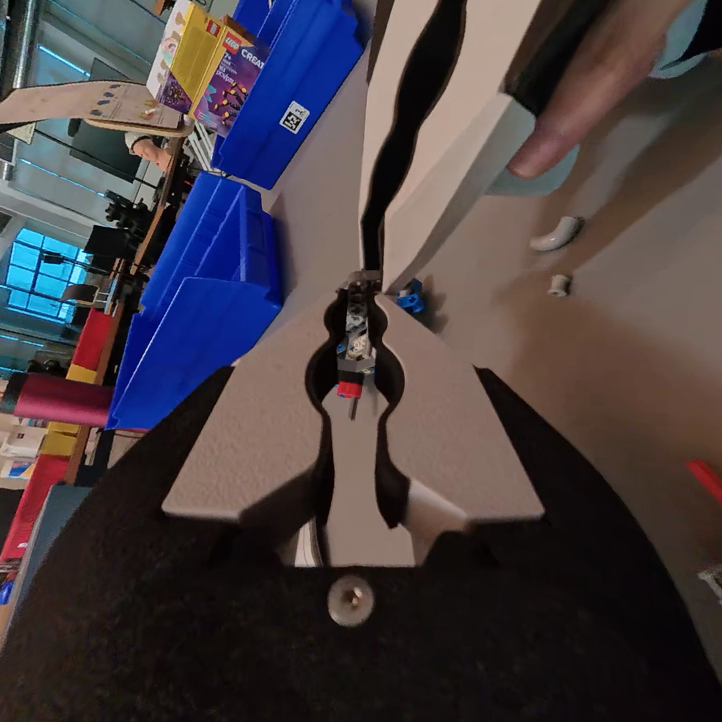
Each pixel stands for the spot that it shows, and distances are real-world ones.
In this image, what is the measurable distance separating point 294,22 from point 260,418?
57.4 centimetres

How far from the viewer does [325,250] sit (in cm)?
36.4

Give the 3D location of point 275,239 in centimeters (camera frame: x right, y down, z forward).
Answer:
(-11.0, -15.9, 47.9)

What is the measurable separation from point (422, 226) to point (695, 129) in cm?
12.5

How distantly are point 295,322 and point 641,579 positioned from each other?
9.3cm

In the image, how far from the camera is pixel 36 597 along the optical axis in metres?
0.06

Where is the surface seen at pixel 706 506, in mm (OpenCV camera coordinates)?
(103, 42, 121)

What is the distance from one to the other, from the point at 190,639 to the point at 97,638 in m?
0.01

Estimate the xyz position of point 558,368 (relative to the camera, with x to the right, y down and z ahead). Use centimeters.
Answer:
(8.3, 0.2, 16.5)

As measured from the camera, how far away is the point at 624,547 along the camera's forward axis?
6.3cm

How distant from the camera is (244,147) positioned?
0.58 meters

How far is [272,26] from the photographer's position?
0.60 m

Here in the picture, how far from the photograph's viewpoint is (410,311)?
225 millimetres

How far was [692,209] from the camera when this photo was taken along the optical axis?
139 mm

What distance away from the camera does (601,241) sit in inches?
6.37

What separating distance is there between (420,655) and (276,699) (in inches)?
0.66

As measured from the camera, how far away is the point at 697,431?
4.95 inches

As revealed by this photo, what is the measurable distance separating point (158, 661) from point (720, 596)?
5.53 inches
